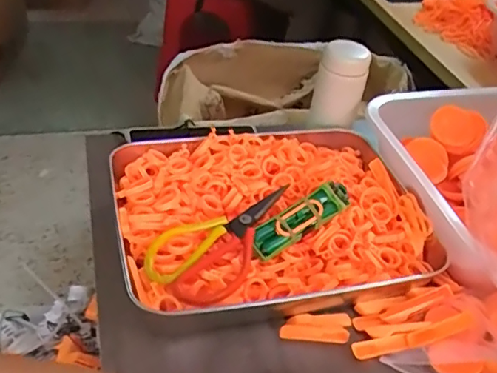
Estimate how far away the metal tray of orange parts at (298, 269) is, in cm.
55.2
